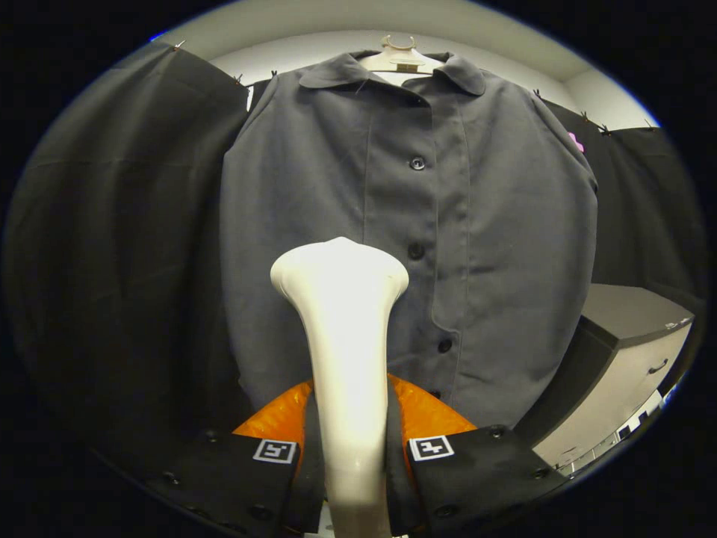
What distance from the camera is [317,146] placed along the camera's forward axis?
0.758 feet

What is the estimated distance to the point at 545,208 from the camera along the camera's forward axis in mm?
205

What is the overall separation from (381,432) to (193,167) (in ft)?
3.357

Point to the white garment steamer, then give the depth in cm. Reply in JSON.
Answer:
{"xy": [344, 336], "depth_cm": 11.7}

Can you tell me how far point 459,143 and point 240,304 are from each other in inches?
12.15

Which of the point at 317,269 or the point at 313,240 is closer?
the point at 317,269

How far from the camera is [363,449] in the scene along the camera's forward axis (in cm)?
7.8

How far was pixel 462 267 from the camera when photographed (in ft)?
0.749

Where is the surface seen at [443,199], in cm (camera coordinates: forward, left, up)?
(22.2, -8.3, 7.8)

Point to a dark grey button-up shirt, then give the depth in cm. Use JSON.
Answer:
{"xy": [482, 246], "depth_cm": 22.3}

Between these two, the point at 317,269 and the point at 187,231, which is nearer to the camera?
the point at 317,269

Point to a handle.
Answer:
[655,370]

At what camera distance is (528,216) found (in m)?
0.210

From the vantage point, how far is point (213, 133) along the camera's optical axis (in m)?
0.765

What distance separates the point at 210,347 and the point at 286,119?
0.902m

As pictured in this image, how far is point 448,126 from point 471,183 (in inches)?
3.36

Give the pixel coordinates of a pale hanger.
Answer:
(399, 60)

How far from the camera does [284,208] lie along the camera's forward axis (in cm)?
23.2

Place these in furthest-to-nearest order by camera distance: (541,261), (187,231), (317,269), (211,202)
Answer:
(211,202) > (187,231) > (541,261) > (317,269)

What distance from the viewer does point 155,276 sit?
1.835 ft

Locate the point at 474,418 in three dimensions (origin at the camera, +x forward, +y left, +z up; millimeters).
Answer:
(220, -144, -207)
